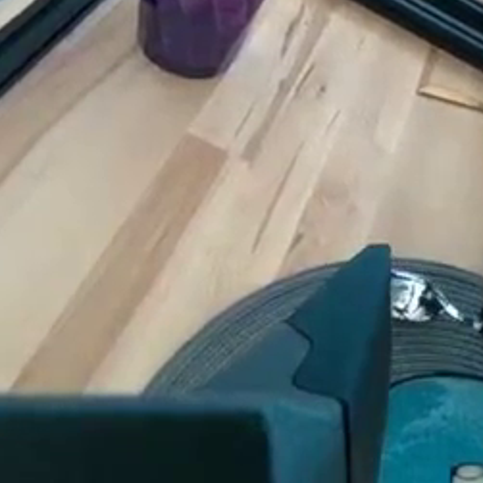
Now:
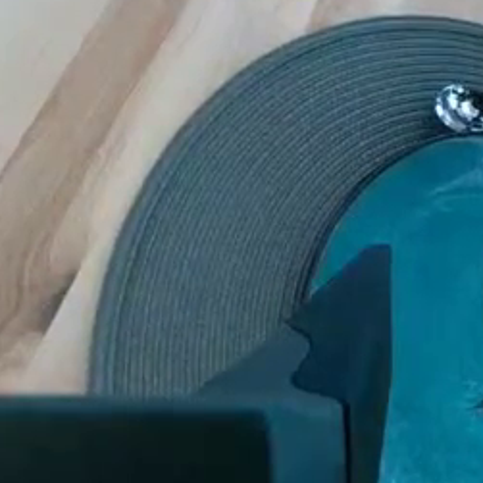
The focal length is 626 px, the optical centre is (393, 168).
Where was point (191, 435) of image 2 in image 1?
on the gripper
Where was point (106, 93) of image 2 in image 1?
[80, 361]
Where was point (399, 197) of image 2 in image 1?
hidden
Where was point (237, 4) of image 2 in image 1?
[209, 266]
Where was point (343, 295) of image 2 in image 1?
on the gripper
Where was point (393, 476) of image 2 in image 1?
out of view
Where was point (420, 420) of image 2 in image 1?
out of view
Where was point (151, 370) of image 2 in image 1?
out of view
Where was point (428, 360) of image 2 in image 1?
out of view
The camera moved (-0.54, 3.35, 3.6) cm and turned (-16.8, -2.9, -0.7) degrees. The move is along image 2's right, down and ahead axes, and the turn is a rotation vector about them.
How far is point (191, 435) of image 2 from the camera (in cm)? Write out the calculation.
Match in image 1: it moves with the camera, so can't triangulate
Depth by eye ≈ 3.4 cm
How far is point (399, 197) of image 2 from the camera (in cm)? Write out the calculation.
Match in image 1: hidden, so can't triangulate
Depth by eye ≈ 31.3 cm
